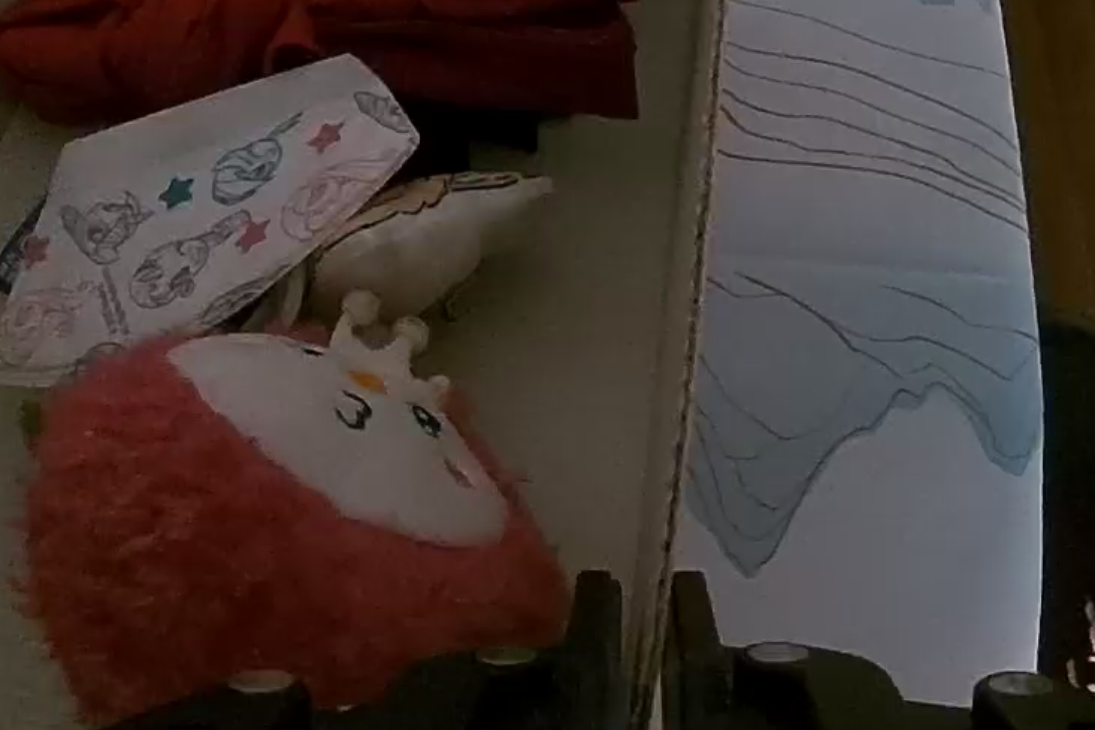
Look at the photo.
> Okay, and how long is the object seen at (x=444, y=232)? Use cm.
4.9 centimetres end to end.
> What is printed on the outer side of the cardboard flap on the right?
It has thin dark wavy lines and a blue-grey area with a jagged edge on a white background.
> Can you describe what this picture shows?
A gripper is at the edge of a cardboard box, with a fuzzy reddish-pink plush toy, a white item printed with cartoon characters and stars, a whitish object and red fabric lying to the left of the cardboard.
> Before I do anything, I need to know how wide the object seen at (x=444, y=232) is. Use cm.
About 2.4 centimetres.
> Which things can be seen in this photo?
There is a fuzzy reddish-pink plush toy with a white face, a white item with cartoon prints, a whitish object with a pointed end, red fabric, a printed cardboard panel and black gripper fingers.
